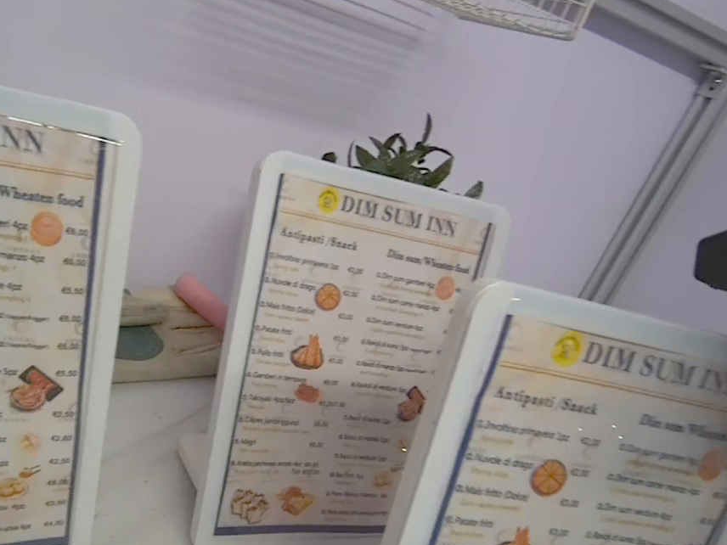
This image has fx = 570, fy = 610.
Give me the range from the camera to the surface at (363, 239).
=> 33 cm
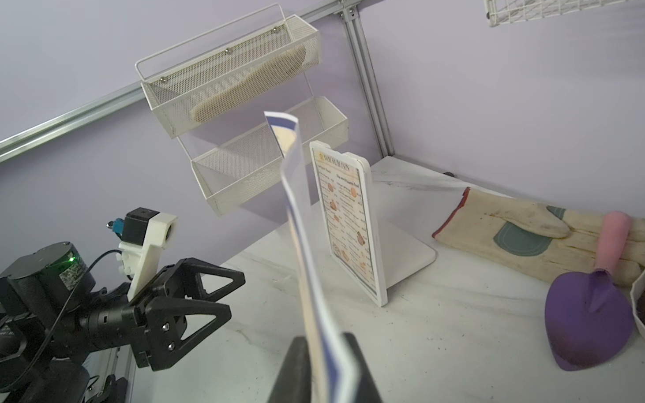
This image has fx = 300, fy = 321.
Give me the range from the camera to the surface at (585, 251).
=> 39 cm
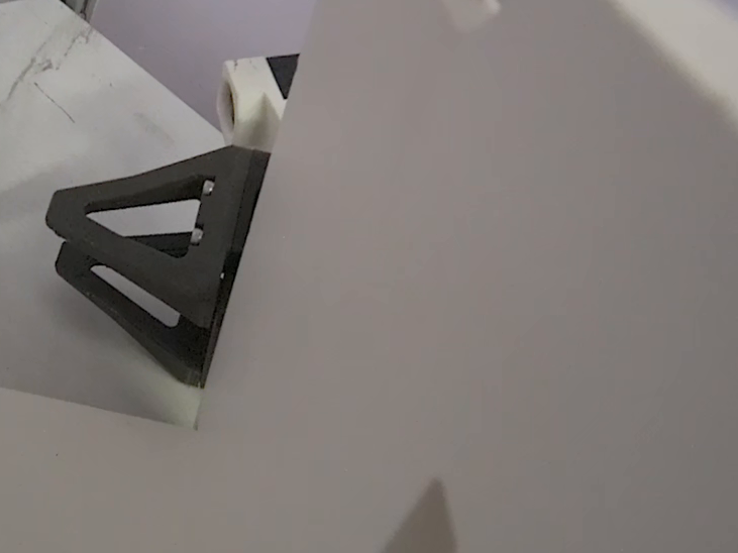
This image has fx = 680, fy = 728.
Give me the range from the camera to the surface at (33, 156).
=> 34 cm
